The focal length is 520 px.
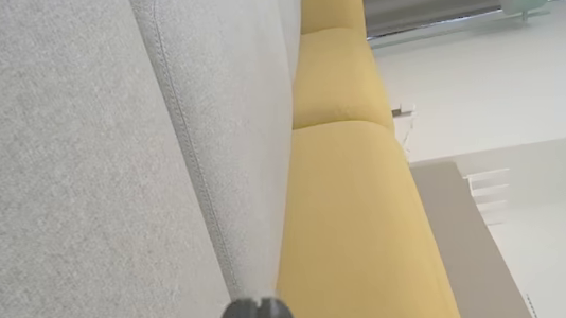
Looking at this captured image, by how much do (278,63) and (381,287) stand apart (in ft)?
1.99

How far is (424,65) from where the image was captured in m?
3.06

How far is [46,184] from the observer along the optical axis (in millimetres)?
217

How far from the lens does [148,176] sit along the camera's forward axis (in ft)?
1.09

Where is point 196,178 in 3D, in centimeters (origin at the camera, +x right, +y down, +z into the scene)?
(-10.3, 2.4, 62.6)

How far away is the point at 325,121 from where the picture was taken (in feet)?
5.96

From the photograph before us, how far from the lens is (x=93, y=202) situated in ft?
0.83

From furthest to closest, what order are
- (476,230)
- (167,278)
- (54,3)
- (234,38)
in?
(476,230) > (234,38) > (167,278) > (54,3)

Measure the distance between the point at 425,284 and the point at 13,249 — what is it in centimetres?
87.7

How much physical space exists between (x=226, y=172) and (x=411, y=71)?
8.247 feet

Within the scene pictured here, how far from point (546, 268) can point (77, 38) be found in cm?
183.7

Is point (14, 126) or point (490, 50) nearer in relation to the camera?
point (14, 126)

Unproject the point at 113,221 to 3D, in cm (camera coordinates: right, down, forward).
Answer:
(-8.9, 3.2, 26.8)

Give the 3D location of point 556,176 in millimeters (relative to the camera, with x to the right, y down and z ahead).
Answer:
(1040, 71, 2043)

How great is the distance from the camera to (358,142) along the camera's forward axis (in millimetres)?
1563

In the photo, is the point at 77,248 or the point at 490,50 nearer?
the point at 77,248

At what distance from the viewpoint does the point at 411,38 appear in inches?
140.67

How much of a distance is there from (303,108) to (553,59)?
1.57m

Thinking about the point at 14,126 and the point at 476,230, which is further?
the point at 476,230

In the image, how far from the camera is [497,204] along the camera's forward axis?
2.08 meters

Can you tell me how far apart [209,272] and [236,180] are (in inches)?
11.07

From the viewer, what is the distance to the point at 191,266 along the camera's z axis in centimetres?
37.4

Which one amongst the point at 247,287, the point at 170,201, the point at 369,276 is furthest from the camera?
the point at 369,276
